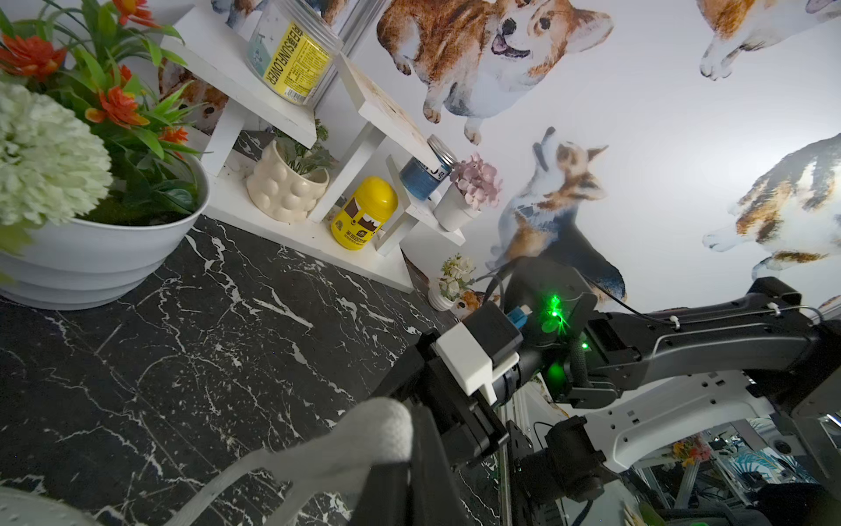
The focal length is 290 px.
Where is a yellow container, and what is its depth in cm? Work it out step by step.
Position in the image: (369, 209)
Edge pixels: (341, 244), (388, 184)
Size in the image = √((388 - 341)² + (244 - 184)²) = 76 px
Actual size ≈ 12.8 cm
Depth = focal length × actual size / size in the image = 290 × 12.8 / 76 = 48.8 cm
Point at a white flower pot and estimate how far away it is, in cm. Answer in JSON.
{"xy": [284, 192], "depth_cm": 41.6}
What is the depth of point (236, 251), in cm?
37.8
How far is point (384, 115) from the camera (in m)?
0.362
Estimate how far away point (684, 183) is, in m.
0.581
